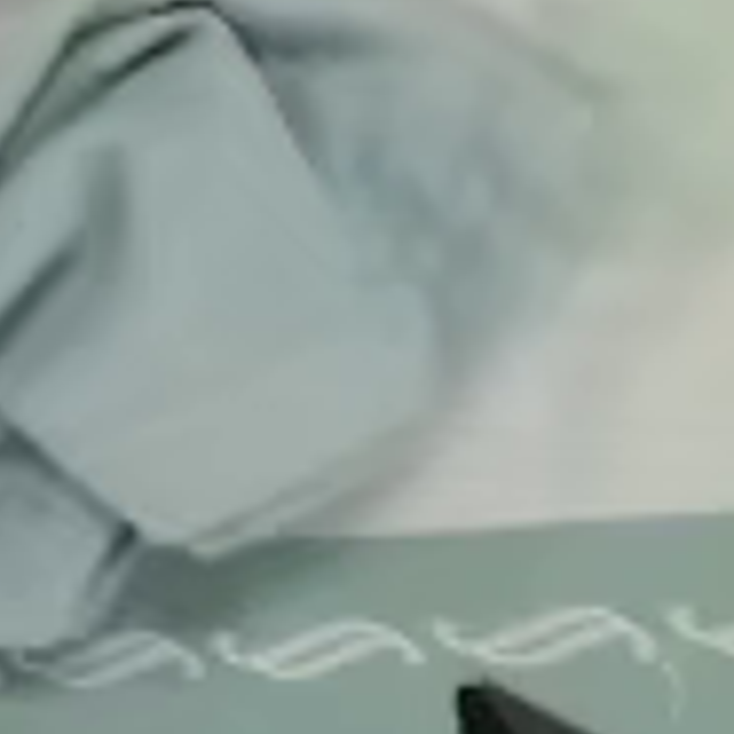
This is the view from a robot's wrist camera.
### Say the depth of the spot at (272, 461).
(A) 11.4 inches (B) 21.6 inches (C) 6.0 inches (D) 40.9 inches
A

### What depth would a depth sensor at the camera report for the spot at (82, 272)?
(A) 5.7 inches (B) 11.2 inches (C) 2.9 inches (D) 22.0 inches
B

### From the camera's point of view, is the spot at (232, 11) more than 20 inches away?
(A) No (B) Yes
A

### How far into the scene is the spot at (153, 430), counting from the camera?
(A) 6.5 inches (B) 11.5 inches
B

